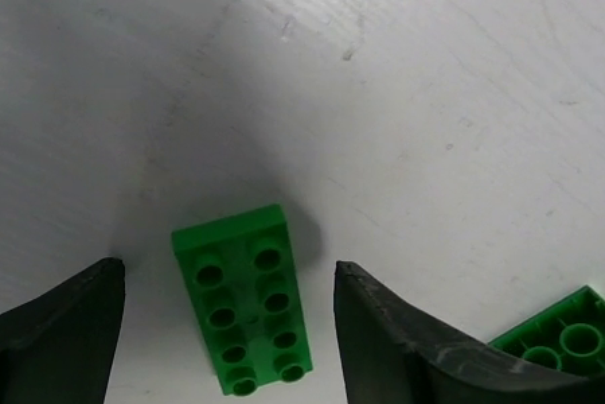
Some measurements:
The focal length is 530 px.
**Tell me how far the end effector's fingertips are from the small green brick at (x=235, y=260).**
Roughly 7 mm

